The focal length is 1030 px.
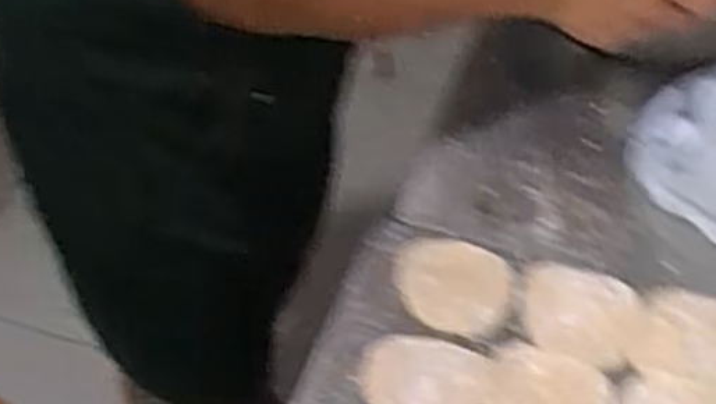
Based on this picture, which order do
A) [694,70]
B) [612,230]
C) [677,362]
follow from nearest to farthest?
[677,362] < [612,230] < [694,70]

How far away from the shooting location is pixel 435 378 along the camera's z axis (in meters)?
0.65

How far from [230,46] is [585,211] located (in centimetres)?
27.9

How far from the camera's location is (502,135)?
802 mm

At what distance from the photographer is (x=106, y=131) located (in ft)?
2.72

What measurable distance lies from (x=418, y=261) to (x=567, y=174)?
5.66 inches

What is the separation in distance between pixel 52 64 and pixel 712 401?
534 millimetres

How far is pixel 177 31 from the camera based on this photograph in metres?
0.73

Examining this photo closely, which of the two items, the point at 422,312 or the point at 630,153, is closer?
the point at 422,312

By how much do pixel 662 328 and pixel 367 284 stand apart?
19.5 centimetres

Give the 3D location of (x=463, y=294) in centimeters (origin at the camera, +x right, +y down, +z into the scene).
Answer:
(7.0, 6.2, 68.4)

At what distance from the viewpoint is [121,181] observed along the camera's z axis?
868mm

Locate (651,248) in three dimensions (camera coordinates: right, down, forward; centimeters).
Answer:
(20.4, 3.2, 71.7)

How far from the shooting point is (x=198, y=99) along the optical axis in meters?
0.77

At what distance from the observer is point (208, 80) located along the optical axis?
757mm

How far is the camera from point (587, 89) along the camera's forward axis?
836 millimetres

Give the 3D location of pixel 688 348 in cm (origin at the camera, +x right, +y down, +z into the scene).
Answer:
(21.2, 9.4, 65.9)

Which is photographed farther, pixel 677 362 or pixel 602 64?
pixel 602 64

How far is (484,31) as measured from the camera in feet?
2.61

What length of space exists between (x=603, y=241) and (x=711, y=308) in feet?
0.28

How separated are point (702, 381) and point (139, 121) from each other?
0.45 m

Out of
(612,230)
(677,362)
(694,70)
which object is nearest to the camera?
(677,362)

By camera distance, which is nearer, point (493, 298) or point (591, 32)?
point (493, 298)
